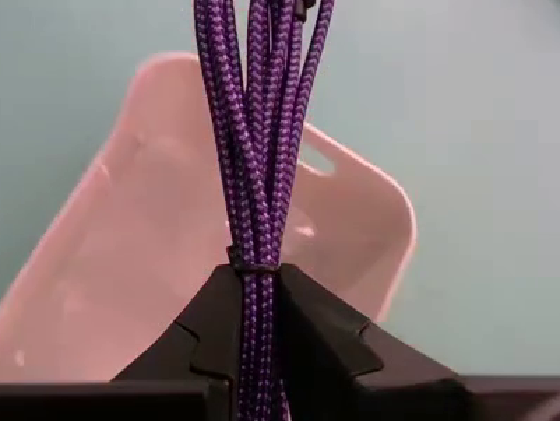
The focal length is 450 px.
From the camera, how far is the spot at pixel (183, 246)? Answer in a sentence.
From the viewpoint of this photo, the spot at pixel (183, 246) is 24.4 centimeters away.
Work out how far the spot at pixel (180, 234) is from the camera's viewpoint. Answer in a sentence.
Relative to the camera, the spot at pixel (180, 234) sits at a depth of 24.4 centimeters.
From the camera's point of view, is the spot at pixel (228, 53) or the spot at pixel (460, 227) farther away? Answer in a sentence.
When the spot at pixel (460, 227) and the spot at pixel (228, 53) are compared by camera distance, the farther is the spot at pixel (460, 227).
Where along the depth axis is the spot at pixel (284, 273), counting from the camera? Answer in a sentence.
In camera coordinates, the spot at pixel (284, 273) has a depth of 9.9 centimeters.
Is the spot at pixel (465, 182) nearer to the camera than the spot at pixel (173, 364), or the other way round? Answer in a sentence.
Between the spot at pixel (465, 182) and the spot at pixel (173, 364), the nearer to the camera turns out to be the spot at pixel (173, 364).
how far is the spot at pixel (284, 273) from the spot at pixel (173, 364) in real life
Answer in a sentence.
The estimated distance from the spot at pixel (284, 273) to the spot at pixel (173, 364) is 4.2 centimeters.
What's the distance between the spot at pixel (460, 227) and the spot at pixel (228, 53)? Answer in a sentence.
The vector from the spot at pixel (460, 227) to the spot at pixel (228, 53) has a length of 23.9 centimeters.
